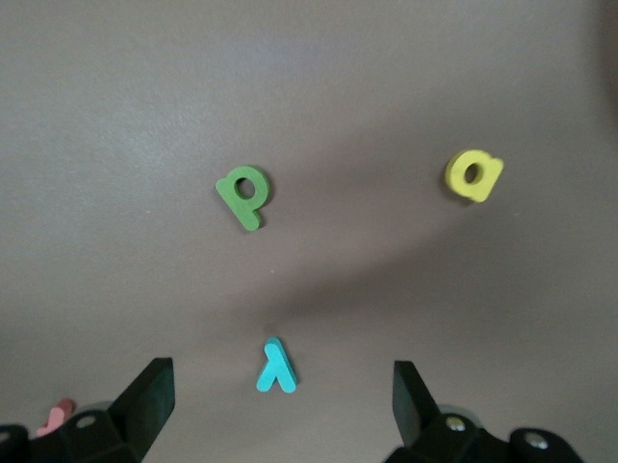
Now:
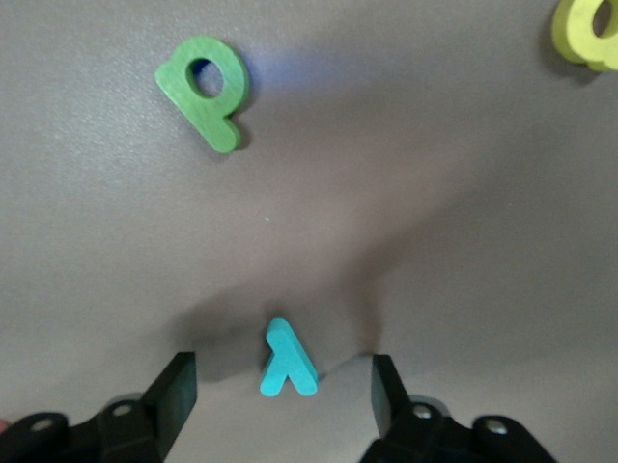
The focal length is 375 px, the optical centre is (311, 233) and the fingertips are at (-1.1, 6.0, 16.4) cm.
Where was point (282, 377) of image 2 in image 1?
[272, 378]
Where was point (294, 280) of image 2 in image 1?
[286, 312]
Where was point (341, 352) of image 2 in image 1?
[314, 363]
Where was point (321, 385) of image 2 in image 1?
[298, 385]
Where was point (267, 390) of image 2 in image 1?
[261, 386]
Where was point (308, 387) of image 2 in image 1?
[289, 386]
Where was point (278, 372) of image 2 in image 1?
[269, 374]
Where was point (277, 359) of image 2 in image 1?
[270, 365]
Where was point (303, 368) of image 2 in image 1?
[287, 373]
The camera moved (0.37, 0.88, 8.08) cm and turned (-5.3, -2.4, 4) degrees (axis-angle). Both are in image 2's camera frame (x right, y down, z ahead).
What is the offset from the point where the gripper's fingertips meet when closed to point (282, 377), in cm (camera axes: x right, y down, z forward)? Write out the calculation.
Same point in image 1: (272, 378)
Lens distortion: small
Without the rotation = (272, 378) rotated by (5.3, 2.4, -4) degrees = (297, 341)
Shift in y = 341 − 377 = -36 px
Pixels from centre = 341 − 233 = 108 px
Depth = (focal length × move down − pixels from centre × move ahead) ÷ shift = (375 × 0.88 − 108 × 8.08) ÷ (-36) = (330 − 872.64) ÷ (-36) = -542.64 ÷ (-36) = 15.1 cm
Right of the camera = (x − centre x) × depth ÷ focal length = (282 − 311) × 15.1 ÷ 375 = -1.2 cm
Down from the camera = (y − centre y) × depth ÷ focal length = (377 − 233) × 15.1 ÷ 375 = 5.8 cm
Offset = (right, down, depth) − fingertips = (-1.2, 5.8, 15.1) − (-1.1, 6.0, 16.4) = (-0.1, -0.2, -1.3) cm
Would the fingertips close on that exact spot? yes
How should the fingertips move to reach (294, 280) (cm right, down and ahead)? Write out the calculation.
Same point in image 1: (286, 312)
Lens distortion: small
Without the rotation = (286, 312) rotated by (5.3, 2.4, -4) degrees = (306, 277)
Shift in x = 306 − 294 = 12 px
Pixels from centre = 306 − 311 = -5 px
Depth = (focal length × move right − pixels from centre × move ahead) ÷ shift = (375 × 0.37 − (-5) × 8.08) ÷ 12 = (138.75 − (-40.4)) ÷ 12 = 179.15 ÷ 12 = 14.9 cm
Right of the camera = (x − centre x) × depth ÷ focal length = (294 − 311) × 14.9 ÷ 375 = -0.7 cm
Down from the camera = (y − centre y) × depth ÷ focal length = (280 − 233) × 14.9 ÷ 375 = 1.9 cm
Offset = (right, down, depth) − fingertips = (-0.7, 1.9, 14.9) − (-1.1, 6.0, 16.4) = (0.4, -4.1, -1.5) cm
Would the fingertips close on that exact spot? no
